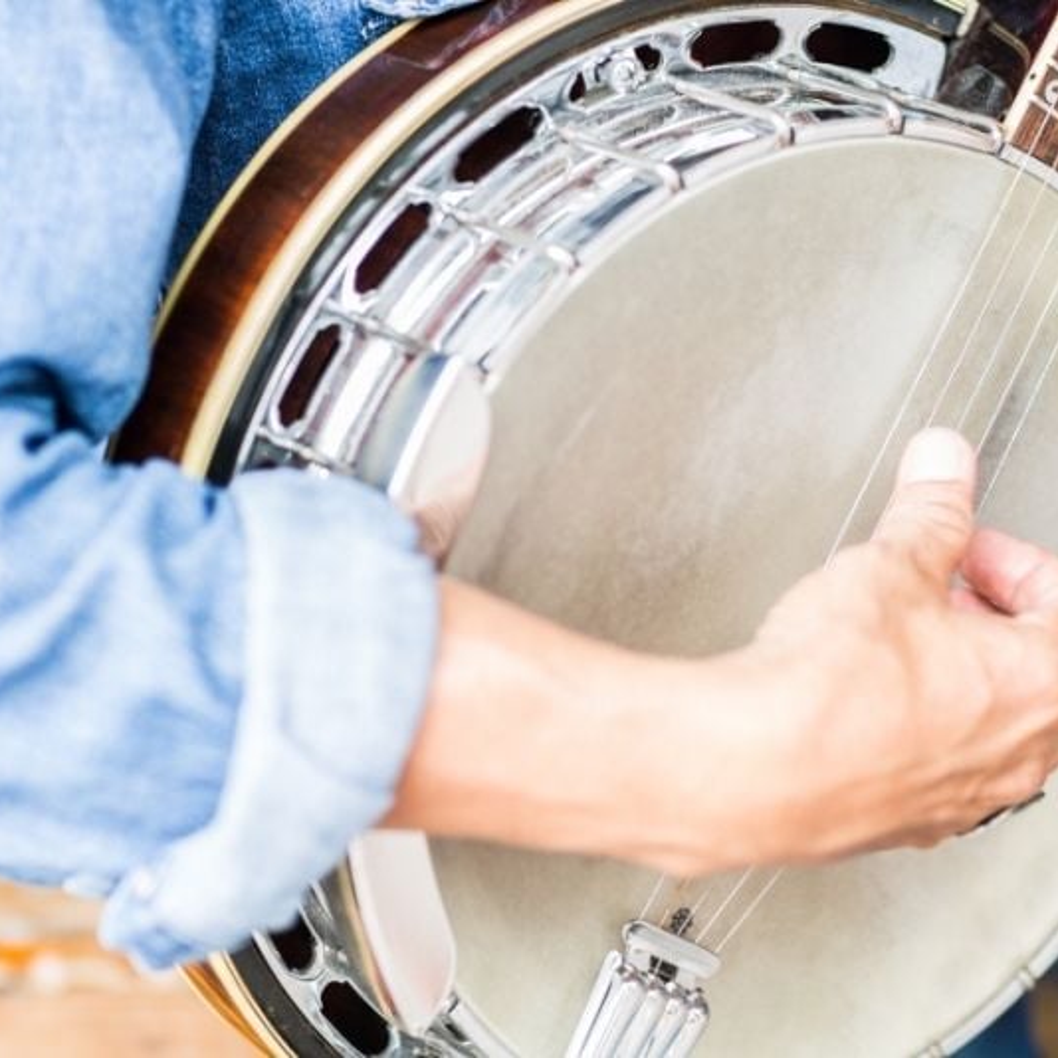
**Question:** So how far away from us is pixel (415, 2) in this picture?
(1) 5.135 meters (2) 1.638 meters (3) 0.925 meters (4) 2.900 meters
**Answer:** (3) 0.925 meters

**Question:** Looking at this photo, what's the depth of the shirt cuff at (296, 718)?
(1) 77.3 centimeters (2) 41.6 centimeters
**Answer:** (1) 77.3 centimeters

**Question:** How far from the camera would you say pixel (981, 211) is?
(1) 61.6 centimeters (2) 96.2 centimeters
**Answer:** (2) 96.2 centimeters

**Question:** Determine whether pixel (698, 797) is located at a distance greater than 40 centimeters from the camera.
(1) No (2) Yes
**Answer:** (2) Yes

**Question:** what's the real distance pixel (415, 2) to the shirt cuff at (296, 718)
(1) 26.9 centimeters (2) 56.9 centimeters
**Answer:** (1) 26.9 centimeters

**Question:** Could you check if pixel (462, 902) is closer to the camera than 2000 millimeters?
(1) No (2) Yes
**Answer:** (2) Yes

